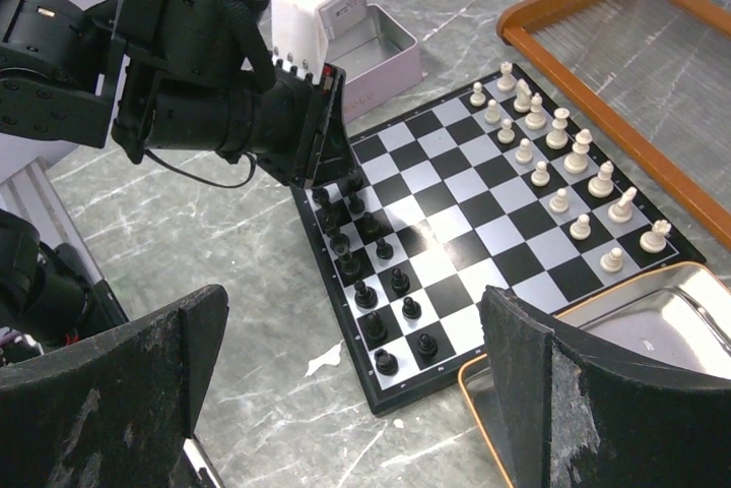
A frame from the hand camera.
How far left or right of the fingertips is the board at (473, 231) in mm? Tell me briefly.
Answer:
Close to 98 mm right.
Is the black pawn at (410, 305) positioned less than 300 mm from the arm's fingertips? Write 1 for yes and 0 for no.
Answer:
1
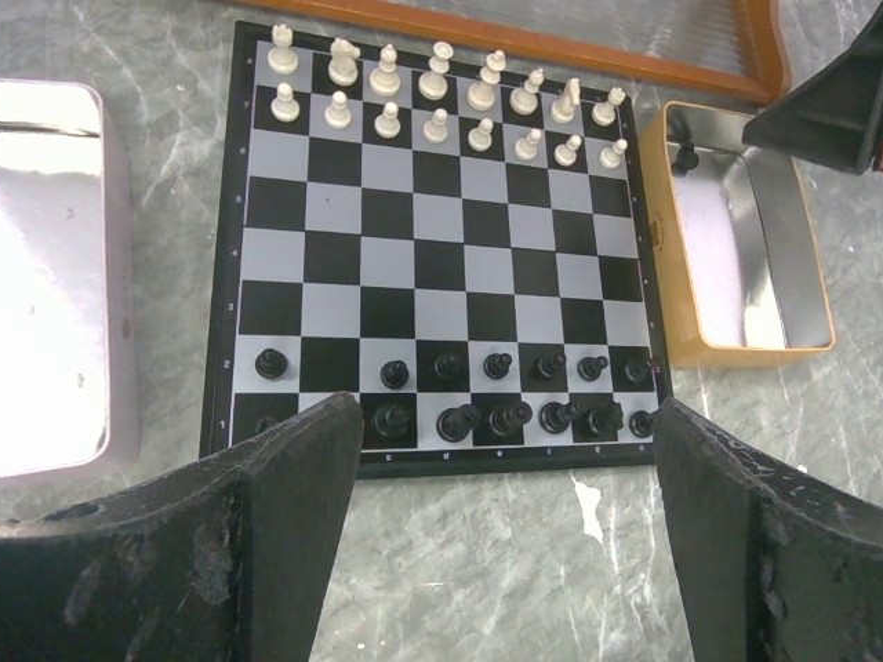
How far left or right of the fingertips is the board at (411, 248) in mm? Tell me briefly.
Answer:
Close to 68 mm left.
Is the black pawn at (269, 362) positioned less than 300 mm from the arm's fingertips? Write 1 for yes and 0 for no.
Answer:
1
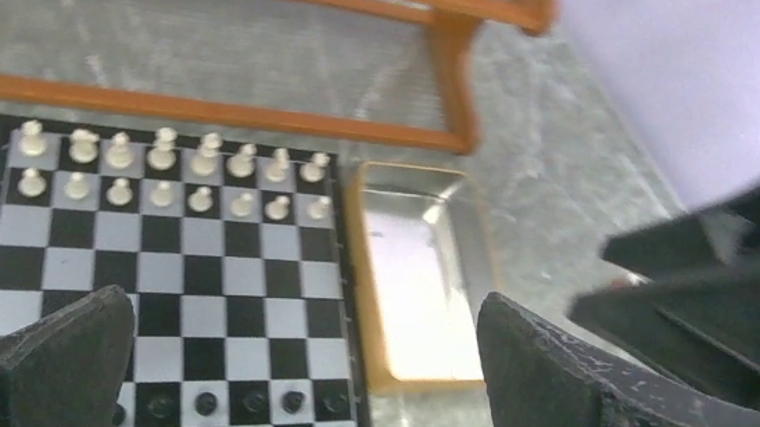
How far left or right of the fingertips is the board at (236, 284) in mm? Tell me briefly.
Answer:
Close to 65 mm left.
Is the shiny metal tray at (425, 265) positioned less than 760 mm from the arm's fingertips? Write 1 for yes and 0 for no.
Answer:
1
